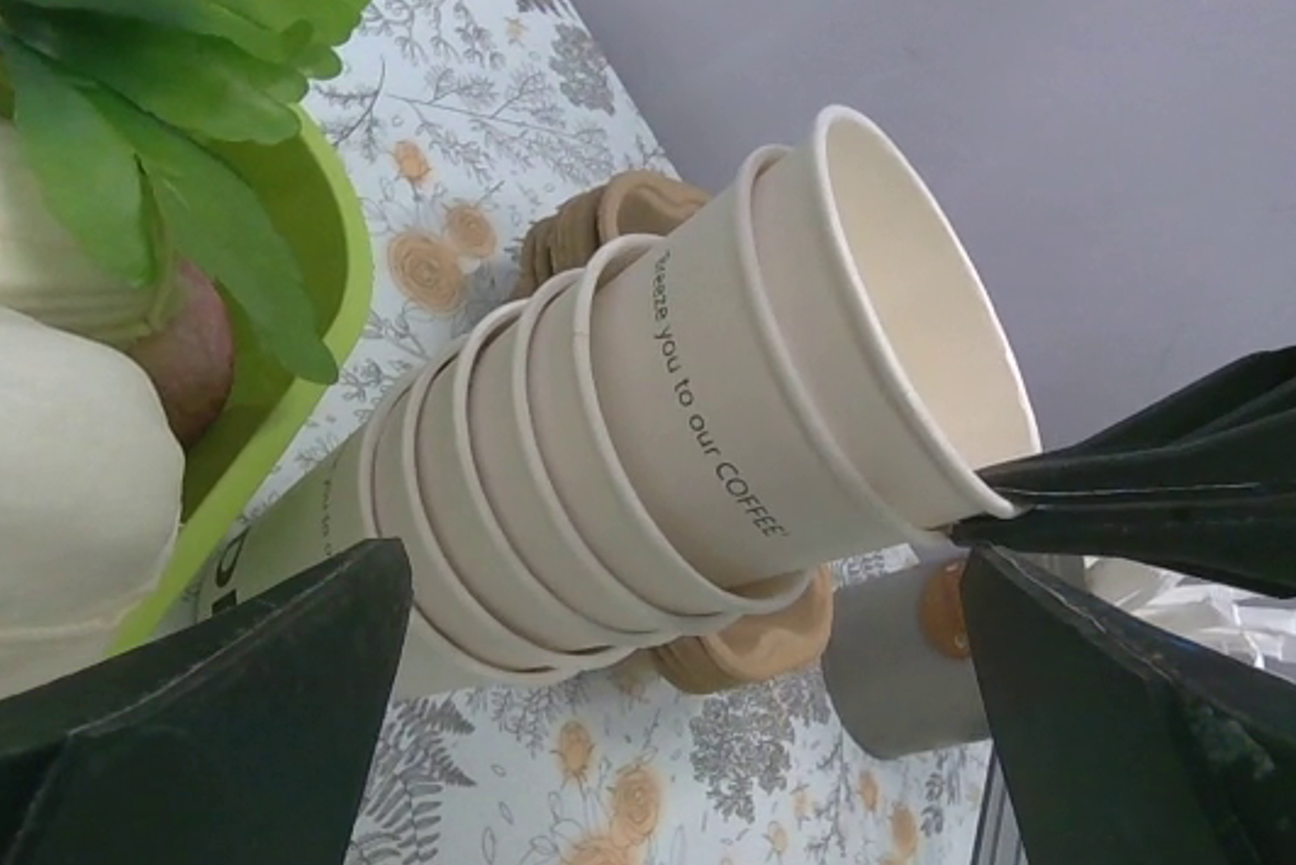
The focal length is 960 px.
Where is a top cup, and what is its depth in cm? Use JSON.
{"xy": [953, 403], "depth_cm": 21.8}
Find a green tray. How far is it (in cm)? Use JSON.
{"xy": [300, 179], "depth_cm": 28.4}
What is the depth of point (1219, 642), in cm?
41.4
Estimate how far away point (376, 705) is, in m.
0.136
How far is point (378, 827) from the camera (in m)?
0.309
